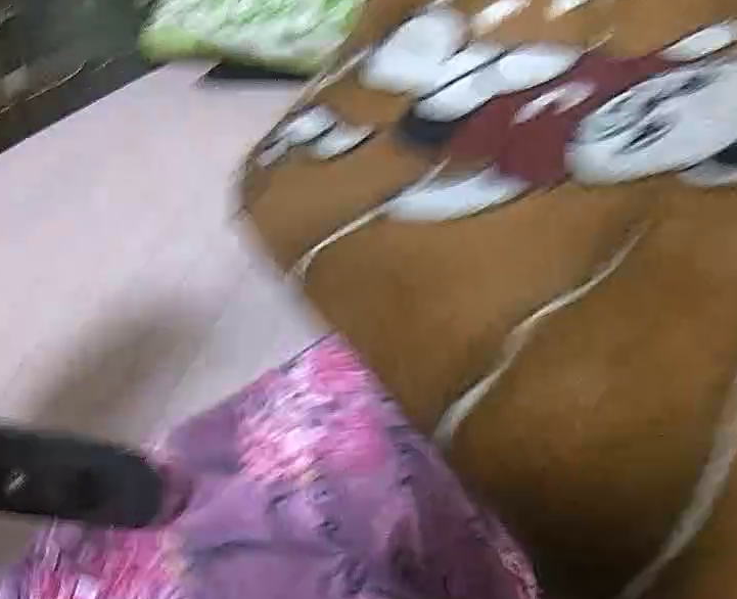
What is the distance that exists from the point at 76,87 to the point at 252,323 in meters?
0.869

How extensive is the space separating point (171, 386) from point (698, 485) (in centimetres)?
18.1

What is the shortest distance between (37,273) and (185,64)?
0.363m

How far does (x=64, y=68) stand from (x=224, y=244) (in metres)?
0.813

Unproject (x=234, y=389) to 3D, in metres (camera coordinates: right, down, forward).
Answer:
(-0.048, 0.030, 0.220)

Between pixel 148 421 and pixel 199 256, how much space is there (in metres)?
0.106

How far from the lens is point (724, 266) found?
0.160 meters

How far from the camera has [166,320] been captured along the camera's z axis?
0.261m

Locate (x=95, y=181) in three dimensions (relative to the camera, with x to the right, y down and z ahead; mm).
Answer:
(-191, -92, 408)

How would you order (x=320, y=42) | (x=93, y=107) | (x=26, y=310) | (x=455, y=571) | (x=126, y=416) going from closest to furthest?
(x=455, y=571) < (x=126, y=416) < (x=26, y=310) < (x=320, y=42) < (x=93, y=107)

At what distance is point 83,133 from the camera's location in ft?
1.672

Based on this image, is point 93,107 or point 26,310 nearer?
point 26,310

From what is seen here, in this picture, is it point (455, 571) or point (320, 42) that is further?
point (320, 42)

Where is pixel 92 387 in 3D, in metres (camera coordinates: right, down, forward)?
(-0.111, 0.028, 0.234)

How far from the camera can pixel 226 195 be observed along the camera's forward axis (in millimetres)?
346

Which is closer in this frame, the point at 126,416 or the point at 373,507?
the point at 373,507

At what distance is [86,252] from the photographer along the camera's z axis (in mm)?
325

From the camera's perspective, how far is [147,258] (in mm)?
307

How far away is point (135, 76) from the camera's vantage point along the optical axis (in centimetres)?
63.7

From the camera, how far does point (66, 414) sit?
22.5 cm

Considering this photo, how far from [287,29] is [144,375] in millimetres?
281

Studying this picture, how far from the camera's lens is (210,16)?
490 millimetres

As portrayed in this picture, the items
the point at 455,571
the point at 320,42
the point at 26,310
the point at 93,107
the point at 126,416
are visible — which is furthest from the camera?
the point at 93,107
